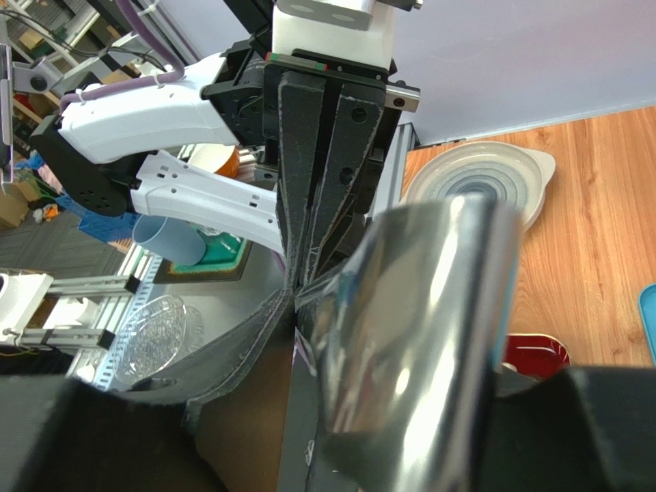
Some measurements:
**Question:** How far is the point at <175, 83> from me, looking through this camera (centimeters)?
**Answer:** 36 centimeters

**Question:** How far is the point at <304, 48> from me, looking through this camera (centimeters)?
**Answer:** 21 centimeters

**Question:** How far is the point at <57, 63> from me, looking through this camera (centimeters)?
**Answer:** 73 centimeters

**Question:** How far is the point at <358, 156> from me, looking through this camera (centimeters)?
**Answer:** 22 centimeters

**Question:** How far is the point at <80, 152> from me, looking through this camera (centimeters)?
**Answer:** 43 centimeters

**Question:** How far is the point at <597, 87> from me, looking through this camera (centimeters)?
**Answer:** 61 centimeters

